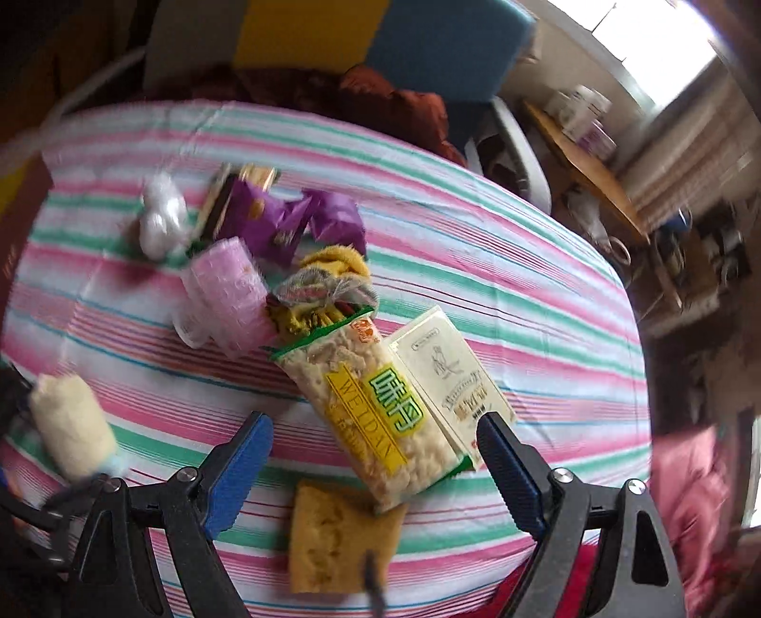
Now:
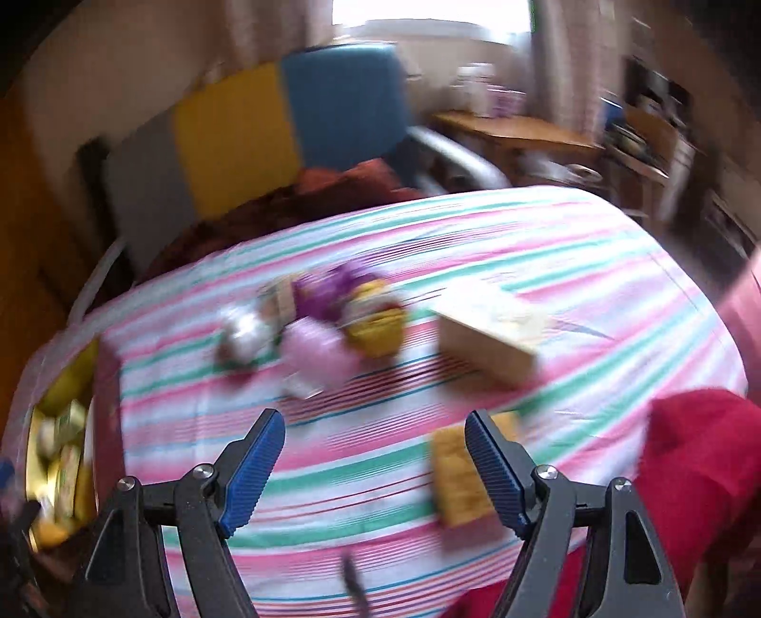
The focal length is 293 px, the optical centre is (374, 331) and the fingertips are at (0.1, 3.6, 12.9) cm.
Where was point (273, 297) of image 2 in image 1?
[226, 185]
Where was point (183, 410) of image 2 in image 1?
[70, 285]
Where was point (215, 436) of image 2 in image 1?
[82, 337]
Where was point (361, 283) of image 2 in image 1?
[332, 237]
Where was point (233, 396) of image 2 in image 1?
[120, 294]
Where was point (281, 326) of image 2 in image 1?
[210, 231]
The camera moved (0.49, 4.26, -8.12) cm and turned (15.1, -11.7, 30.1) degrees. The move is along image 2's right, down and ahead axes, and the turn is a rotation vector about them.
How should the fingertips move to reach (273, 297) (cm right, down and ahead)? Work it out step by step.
Match in image 1: (226, 185)
Lens distortion: too large to triangulate
Estimated depth ≈ 32.7 cm
Right of the camera ≈ -11.8 cm
Down from the camera ≈ -4.0 cm
From the fingertips = (right, down, depth) - fingertips = (-11.8, -4.0, 32.7) - (0.1, 3.6, 12.9) = (-11.9, -7.6, 19.8) cm
Between the fingers? no
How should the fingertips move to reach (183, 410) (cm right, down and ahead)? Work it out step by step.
Match in image 1: (70, 285)
Lens distortion: too large to triangulate
Estimated depth ≈ 25.7 cm
Right of the camera ≈ -20.4 cm
Down from the camera ≈ 8.5 cm
From the fingertips = (right, down, depth) - fingertips = (-20.4, 8.5, 25.7) - (0.1, 3.6, 12.9) = (-20.5, 4.9, 12.8) cm
Between the fingers? no
